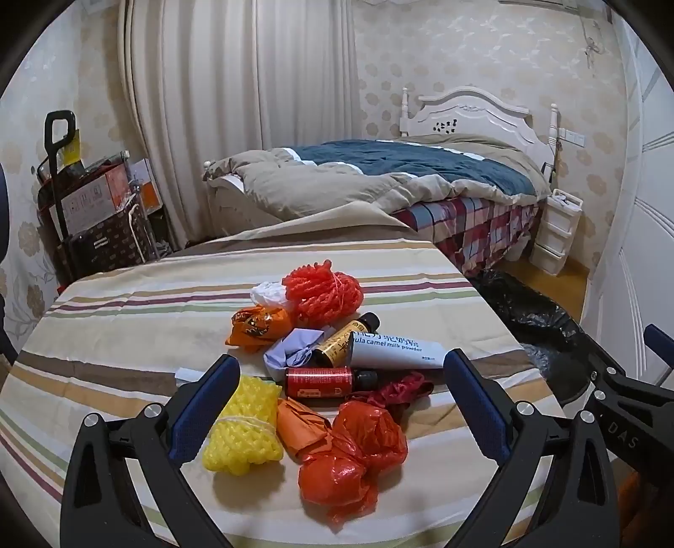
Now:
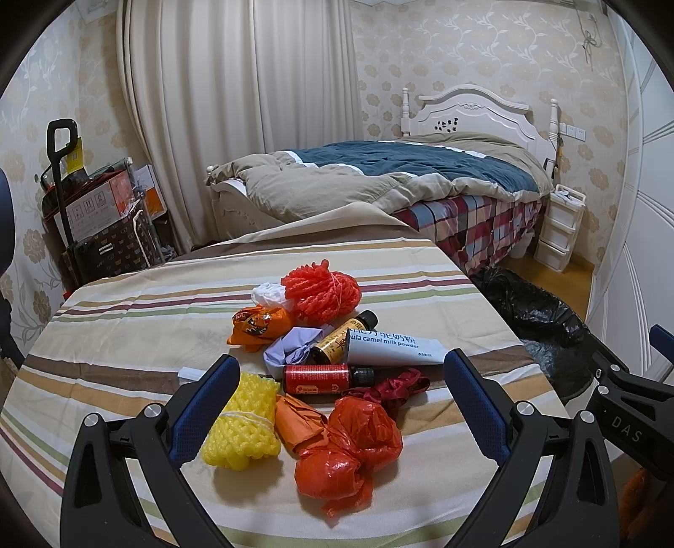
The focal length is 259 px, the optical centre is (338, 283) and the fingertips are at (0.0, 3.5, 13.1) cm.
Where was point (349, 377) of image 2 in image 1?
[352, 381]
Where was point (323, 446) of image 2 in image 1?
[327, 451]
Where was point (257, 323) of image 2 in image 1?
[258, 324]
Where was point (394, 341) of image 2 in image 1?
[397, 345]
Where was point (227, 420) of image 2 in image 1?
[228, 425]
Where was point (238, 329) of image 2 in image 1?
[237, 330]
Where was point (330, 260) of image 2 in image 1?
[333, 260]
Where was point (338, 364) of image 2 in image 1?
[340, 367]
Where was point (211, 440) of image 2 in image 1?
[212, 447]
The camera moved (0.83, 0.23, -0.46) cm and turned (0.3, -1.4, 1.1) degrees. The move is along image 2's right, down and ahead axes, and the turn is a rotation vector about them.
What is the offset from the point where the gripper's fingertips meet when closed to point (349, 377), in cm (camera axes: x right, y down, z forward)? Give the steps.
Same point in image 1: (352, 381)
Lens distortion: too large to triangulate
Depth ≈ 18.7 cm
Right of the camera ≈ 0.8 cm
Down from the camera ≈ 7.2 cm
Offset = (right, down, depth) - fingertips = (0.8, 7.2, 18.7) - (0.0, 3.5, 13.1) = (0.8, 3.7, 5.6) cm
Between the fingers? no
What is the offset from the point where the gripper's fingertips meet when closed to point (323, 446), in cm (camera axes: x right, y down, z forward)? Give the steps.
Same point in image 1: (327, 451)
Lens distortion: significant, but it mostly cancels in the depth
Corrected for the turn = (327, 451) rotated by (-0.3, 1.4, -1.1) degrees = (337, 453)
Shift in x = 337 - 323 = 14 px
Pixels from centre = 337 - 338 = -1 px
Depth = (focal length × move right - pixels from centre × move ahead) / shift = (259 × 0.83 - (-1) × (-0.46)) / 14 = (214.97 - 0.46) / 14 = 214.51 / 14 = 15.3 cm
Right of the camera ≈ -1.0 cm
Down from the camera ≈ 11.2 cm
Offset = (right, down, depth) - fingertips = (-1.0, 11.2, 15.3) - (0.0, 3.5, 13.1) = (-1.0, 7.7, 2.2) cm
Between the fingers? no
